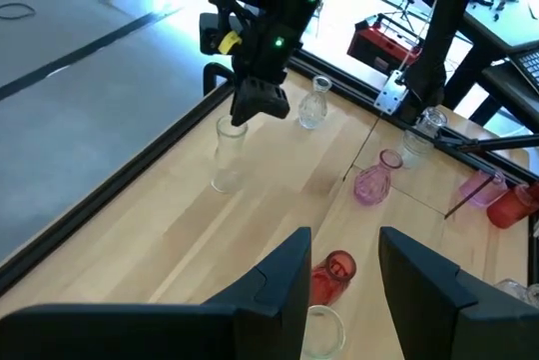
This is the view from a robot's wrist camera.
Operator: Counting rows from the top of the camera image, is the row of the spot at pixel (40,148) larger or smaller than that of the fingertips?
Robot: The row number is smaller for the spot at pixel (40,148).
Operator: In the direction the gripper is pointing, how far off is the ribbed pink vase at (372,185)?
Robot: Estimated 0.406 meters.
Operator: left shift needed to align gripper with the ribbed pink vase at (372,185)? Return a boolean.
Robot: false
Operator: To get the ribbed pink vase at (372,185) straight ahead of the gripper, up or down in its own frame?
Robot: You'd move down.
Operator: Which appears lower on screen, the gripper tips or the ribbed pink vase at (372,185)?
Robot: In the camera image, the gripper tips appear lower than the ribbed pink vase at (372,185).
